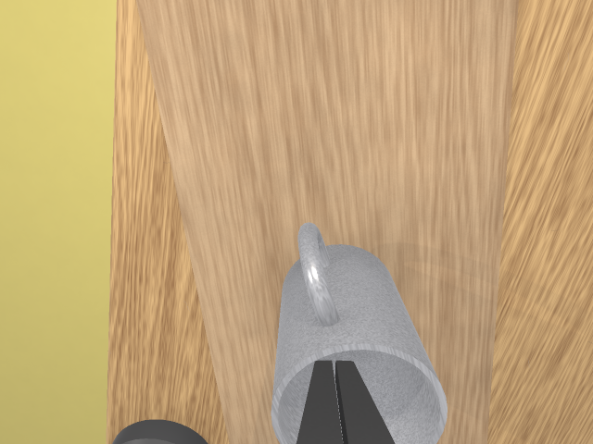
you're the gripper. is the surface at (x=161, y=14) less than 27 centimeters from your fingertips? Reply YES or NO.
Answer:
YES.
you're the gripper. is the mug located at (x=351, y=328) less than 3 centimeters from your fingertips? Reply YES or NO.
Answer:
NO.
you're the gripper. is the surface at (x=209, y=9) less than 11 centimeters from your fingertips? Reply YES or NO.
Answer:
NO.
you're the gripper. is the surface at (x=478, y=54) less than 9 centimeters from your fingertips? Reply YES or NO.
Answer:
NO.
